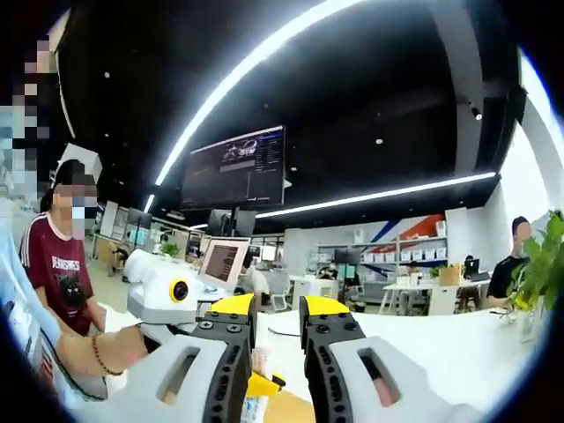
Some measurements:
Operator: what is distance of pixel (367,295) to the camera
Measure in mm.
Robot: about 4213 millimetres
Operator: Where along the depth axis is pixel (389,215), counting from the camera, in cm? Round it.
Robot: about 465 centimetres
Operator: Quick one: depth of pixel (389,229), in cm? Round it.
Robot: about 456 centimetres
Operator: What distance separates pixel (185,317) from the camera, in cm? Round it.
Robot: about 17 centimetres
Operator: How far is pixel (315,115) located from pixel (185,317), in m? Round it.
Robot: about 2.56 metres
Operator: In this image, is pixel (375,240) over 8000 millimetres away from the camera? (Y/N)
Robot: N
